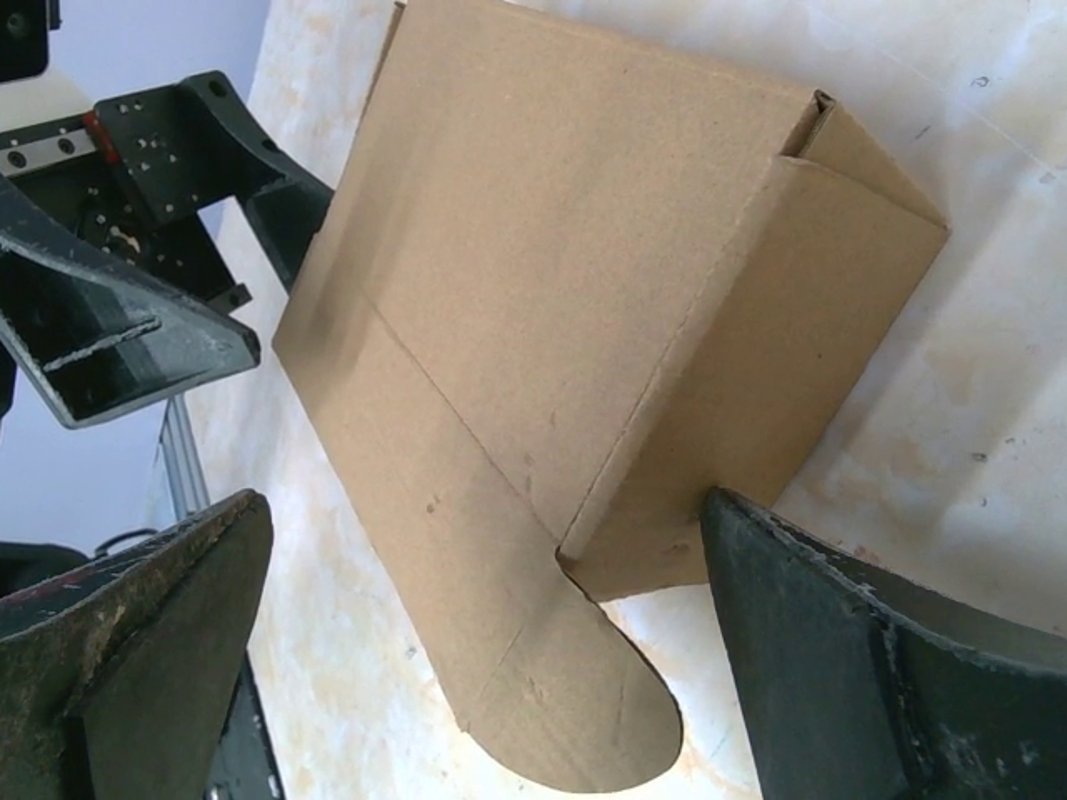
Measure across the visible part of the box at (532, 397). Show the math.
Actual size ≈ 13.7 cm
Endpoints: (415, 623), (709, 60)
Size in pixels = √((709 − 415)² + (623 − 60)²) = 635 px
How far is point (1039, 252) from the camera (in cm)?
12.5
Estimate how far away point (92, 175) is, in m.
0.284
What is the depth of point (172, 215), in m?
0.292
